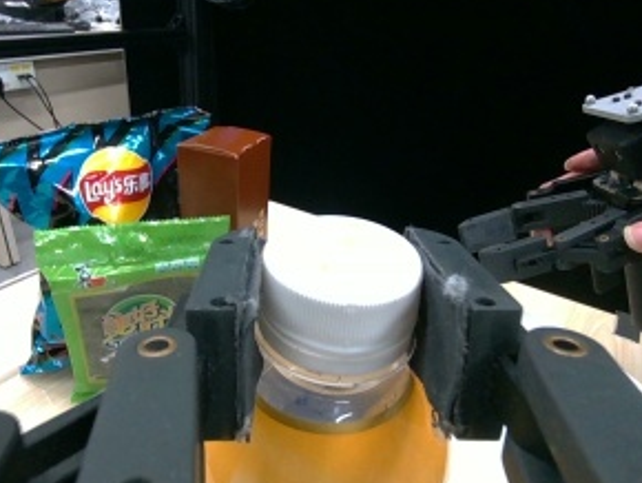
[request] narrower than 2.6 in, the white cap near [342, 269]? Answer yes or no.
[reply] yes
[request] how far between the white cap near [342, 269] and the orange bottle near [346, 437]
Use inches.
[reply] 1.2 in
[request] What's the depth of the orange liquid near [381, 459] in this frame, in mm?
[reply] 87 mm
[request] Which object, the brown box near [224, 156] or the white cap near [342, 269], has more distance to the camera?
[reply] the brown box
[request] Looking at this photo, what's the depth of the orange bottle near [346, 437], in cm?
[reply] 8.6 cm
